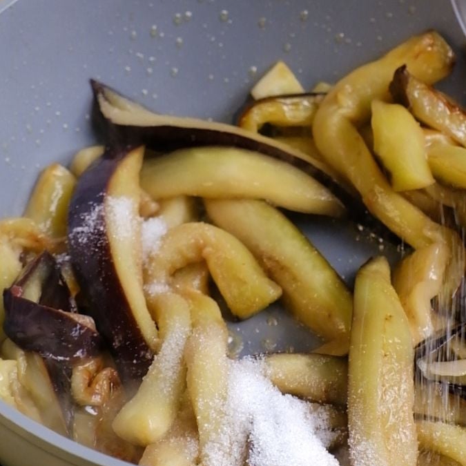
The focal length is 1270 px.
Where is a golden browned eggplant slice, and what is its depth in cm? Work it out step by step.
Location: (202, 134)
Edges: (94, 107), (360, 200)
Size in pixels = √((360 - 94)² + (200 - 107)²) = 282 px
True size ≈ 9.5 cm
Depth = focal length × true size / size in pixels = 1270 × 9.5 / 282 = 42.8 cm
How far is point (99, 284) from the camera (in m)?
0.39
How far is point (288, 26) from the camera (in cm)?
45.8
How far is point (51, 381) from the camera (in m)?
0.37
